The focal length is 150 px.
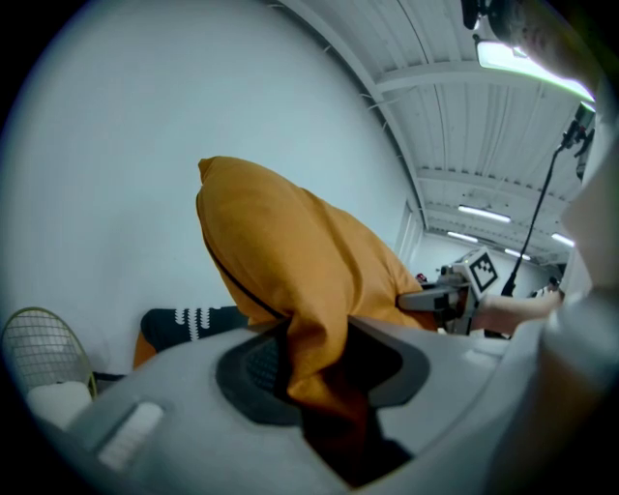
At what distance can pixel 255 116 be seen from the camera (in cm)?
68.9

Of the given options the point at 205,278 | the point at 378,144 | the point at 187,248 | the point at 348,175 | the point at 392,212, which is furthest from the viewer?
the point at 392,212

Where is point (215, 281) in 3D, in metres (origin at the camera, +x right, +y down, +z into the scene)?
(-0.644, 0.225, 0.817)

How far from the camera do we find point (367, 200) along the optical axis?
178.5 centimetres

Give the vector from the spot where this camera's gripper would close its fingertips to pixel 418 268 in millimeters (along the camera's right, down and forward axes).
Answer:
(3881, 759, 4735)

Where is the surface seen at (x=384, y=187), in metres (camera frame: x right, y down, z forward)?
(1.067, -0.931, 2.051)

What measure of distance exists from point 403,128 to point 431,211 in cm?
350.7

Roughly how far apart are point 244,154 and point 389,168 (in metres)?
2.176

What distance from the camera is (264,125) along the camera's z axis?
74.6cm

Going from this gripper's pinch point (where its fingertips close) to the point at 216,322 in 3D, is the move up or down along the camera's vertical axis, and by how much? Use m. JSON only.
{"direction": "down", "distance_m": 0.445}

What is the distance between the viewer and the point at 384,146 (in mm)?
1780

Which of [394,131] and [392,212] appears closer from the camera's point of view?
[394,131]

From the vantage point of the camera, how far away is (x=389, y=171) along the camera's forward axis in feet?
6.713

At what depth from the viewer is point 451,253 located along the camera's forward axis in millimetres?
4239

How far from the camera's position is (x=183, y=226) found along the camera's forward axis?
0.620 m

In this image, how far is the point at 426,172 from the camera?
2451 mm

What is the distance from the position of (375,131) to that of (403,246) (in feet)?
11.082

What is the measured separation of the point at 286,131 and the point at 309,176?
0.385m

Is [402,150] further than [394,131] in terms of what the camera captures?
Yes

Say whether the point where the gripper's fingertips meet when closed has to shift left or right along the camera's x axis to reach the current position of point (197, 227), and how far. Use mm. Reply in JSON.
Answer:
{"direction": "left", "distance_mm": 659}

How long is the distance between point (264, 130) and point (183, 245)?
2.778ft

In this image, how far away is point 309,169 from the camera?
108.1 centimetres

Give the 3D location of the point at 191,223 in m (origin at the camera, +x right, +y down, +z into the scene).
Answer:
(-0.674, -0.126, 0.646)

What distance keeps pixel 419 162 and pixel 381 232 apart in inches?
68.14

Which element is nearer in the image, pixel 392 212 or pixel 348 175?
pixel 348 175

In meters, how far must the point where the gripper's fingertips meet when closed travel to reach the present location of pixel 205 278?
0.964

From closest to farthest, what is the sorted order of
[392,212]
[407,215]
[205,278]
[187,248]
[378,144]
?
[187,248] < [205,278] < [378,144] < [392,212] < [407,215]
